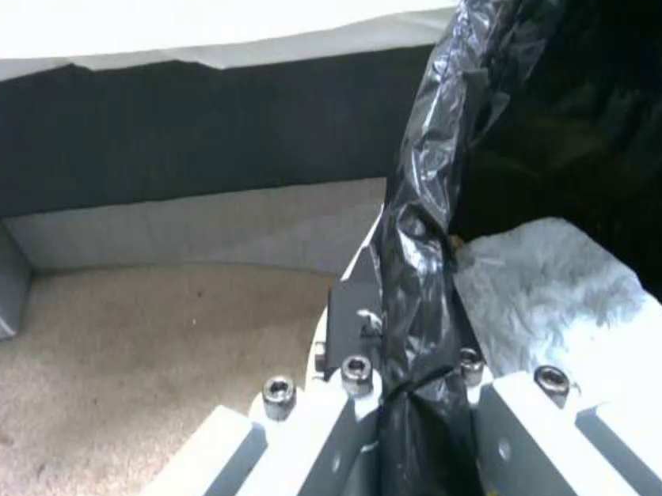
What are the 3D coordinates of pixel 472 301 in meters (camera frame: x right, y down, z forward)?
(0.077, 0.022, 0.209)

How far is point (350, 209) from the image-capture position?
570 mm

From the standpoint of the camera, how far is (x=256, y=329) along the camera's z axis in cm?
59.4

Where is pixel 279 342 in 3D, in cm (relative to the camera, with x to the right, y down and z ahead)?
(-7.9, 10.8, 58.1)

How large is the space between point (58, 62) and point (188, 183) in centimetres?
14.8

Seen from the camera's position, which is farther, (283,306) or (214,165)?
(283,306)

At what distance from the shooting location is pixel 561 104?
17.5 cm

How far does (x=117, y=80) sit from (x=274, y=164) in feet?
0.55

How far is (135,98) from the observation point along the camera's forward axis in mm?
381

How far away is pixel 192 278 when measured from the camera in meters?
0.65

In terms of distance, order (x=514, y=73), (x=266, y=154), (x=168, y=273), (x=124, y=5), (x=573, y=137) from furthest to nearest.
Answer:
1. (x=168, y=273)
2. (x=266, y=154)
3. (x=124, y=5)
4. (x=573, y=137)
5. (x=514, y=73)

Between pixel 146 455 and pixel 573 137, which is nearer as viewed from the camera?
pixel 573 137

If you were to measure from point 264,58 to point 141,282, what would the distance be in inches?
16.52

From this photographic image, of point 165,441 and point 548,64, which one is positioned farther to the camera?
point 165,441

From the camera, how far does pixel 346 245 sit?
61.5 cm

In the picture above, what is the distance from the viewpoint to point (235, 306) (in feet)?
2.03

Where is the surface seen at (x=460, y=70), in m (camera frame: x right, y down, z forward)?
(0.039, -0.041, 0.118)

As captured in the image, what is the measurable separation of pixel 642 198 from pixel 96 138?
0.46 meters

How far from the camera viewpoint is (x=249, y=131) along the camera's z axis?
42.0 cm

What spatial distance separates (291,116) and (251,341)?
28.2cm

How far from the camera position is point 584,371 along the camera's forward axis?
180 millimetres

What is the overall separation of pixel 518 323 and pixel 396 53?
260 mm

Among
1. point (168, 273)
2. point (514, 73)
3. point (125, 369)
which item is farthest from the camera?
point (168, 273)
